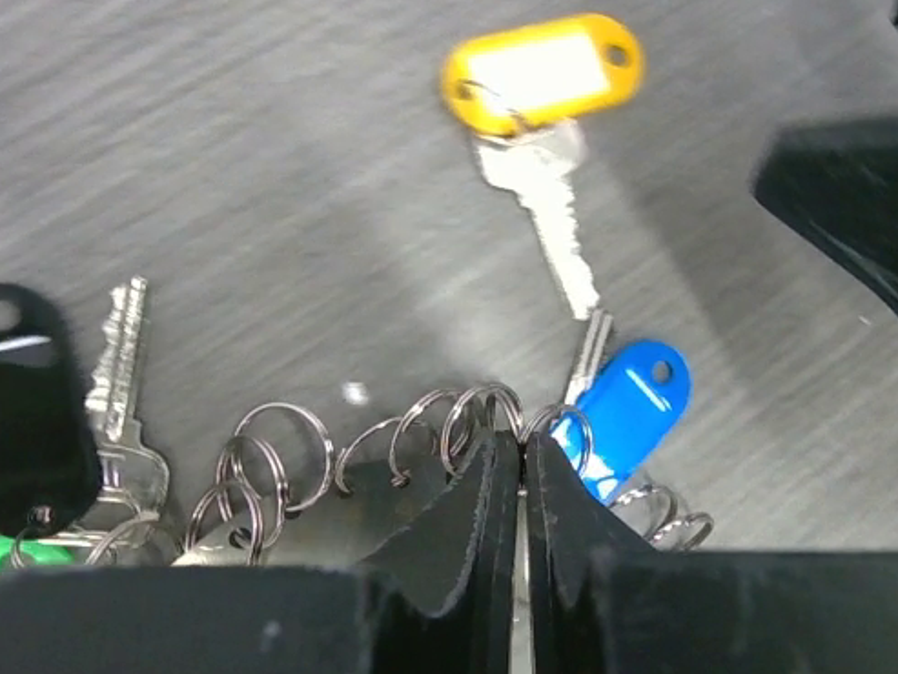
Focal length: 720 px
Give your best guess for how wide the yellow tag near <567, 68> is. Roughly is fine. 2cm.
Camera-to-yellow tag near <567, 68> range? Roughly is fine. 16cm.
